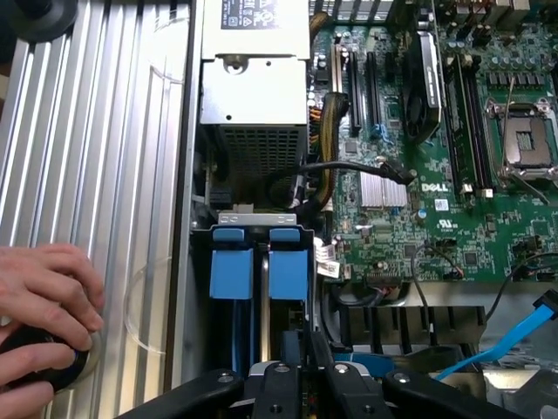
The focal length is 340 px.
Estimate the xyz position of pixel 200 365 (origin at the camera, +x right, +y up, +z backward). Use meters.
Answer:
(-0.048, -0.095, -0.213)

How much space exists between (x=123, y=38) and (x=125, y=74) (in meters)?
0.05

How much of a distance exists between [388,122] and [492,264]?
174mm

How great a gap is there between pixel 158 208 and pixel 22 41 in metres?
0.27

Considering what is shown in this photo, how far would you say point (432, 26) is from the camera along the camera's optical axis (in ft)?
1.02

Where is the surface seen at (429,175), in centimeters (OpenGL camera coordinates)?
(15.5, 3.8, -35.0)

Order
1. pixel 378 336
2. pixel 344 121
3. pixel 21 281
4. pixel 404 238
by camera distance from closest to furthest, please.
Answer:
pixel 378 336, pixel 21 281, pixel 404 238, pixel 344 121

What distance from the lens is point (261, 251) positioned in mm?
202

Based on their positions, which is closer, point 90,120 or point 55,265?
point 55,265

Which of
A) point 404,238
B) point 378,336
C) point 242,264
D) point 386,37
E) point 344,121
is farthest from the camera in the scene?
point 386,37

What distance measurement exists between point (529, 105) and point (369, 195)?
0.693 ft

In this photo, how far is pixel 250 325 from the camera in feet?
0.65

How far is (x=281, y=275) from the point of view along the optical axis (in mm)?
189

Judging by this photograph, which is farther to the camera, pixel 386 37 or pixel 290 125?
pixel 386 37

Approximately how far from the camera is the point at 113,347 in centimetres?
33.1

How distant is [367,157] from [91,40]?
359 millimetres

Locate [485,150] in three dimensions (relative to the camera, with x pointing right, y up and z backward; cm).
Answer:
(21.2, 6.4, -34.8)

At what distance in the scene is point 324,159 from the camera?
269mm

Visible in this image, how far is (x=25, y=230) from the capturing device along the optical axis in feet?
1.17

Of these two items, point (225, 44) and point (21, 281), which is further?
point (21, 281)

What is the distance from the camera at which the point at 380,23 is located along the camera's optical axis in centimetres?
39.0

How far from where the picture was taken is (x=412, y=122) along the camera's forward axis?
330mm

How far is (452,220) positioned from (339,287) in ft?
0.43
